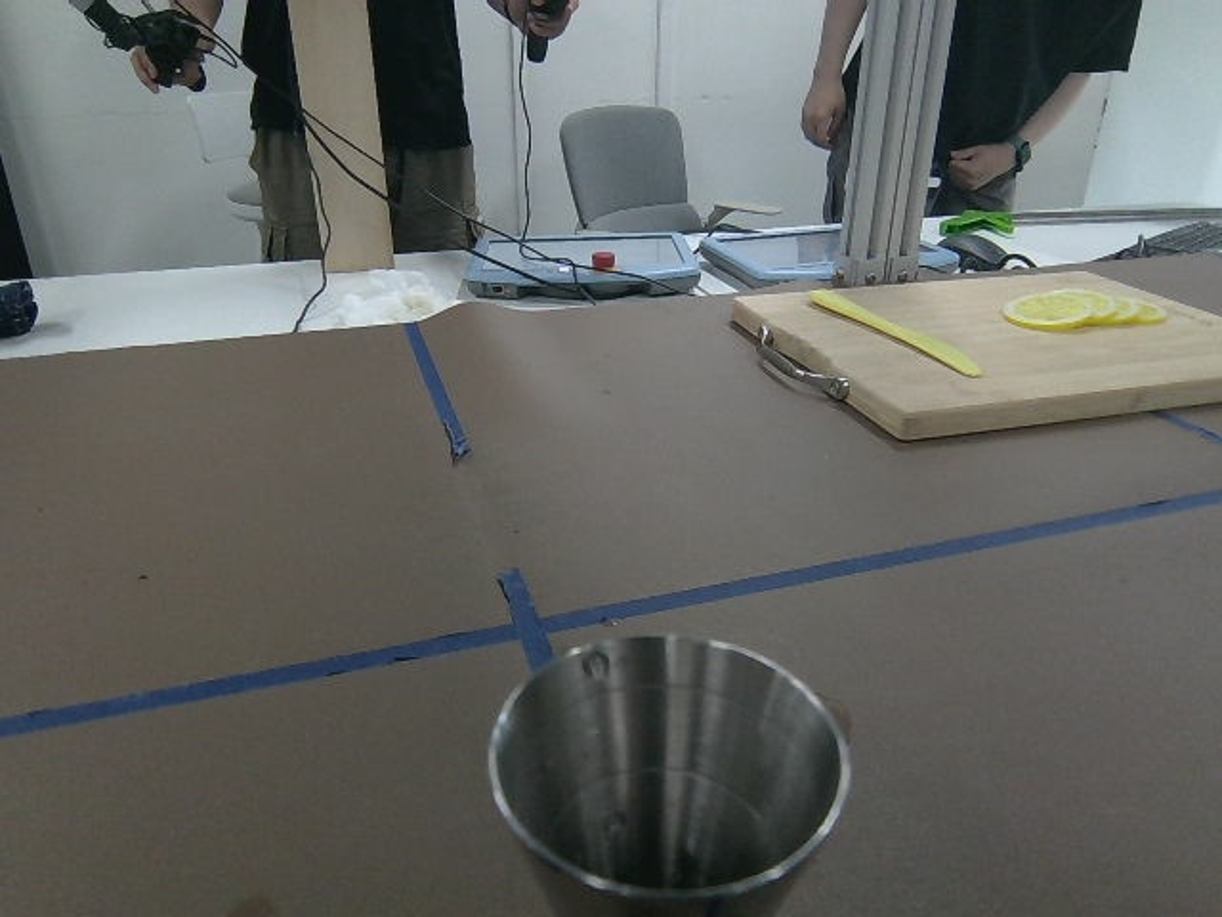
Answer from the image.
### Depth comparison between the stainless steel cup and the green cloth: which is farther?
The more distant is the green cloth.

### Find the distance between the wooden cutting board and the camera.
The camera is 523 millimetres from the wooden cutting board.

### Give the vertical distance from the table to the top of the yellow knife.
Its top is 25 millimetres up.

